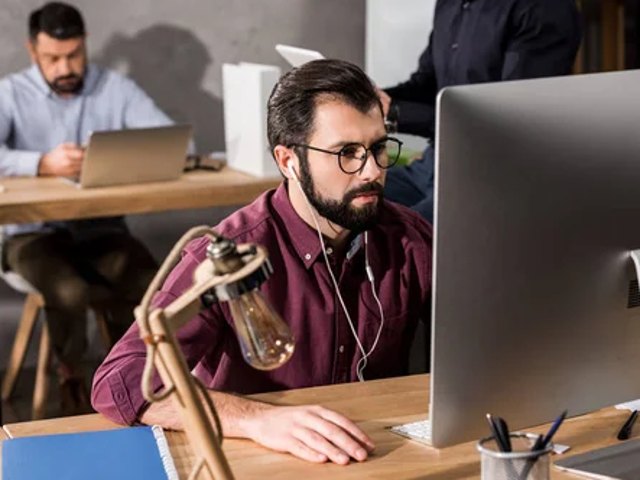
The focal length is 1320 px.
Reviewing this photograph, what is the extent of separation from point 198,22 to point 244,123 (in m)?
0.98

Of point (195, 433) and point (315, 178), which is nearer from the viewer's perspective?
point (195, 433)

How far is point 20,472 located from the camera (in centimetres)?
162

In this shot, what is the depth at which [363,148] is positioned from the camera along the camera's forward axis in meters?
2.03

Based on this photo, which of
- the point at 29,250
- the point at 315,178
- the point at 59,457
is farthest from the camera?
the point at 29,250

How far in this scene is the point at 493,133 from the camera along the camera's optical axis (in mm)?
1416

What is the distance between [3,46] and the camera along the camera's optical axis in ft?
15.7

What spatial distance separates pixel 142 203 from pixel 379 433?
7.45ft

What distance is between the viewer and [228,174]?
4.28 metres

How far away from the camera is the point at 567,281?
1503 mm

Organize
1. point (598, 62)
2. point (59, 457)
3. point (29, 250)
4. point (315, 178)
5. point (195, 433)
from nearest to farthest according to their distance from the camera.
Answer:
point (195, 433) → point (59, 457) → point (315, 178) → point (29, 250) → point (598, 62)

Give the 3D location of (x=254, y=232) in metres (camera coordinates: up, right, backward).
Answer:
(0.01, -0.10, -2.09)

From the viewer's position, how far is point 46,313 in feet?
14.3

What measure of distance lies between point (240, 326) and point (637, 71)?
0.53 m

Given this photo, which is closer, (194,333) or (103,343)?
(194,333)

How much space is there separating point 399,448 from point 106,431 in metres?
0.39

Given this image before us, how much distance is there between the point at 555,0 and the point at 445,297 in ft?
8.77

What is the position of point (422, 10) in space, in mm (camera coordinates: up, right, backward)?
(881, 394, -5062)

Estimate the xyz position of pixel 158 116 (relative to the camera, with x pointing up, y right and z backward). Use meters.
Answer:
(0.44, -0.58, -4.73)

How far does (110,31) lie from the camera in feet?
16.2

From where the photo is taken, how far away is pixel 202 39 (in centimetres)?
510

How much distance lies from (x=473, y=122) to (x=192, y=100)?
381 centimetres

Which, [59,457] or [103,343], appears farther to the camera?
[103,343]
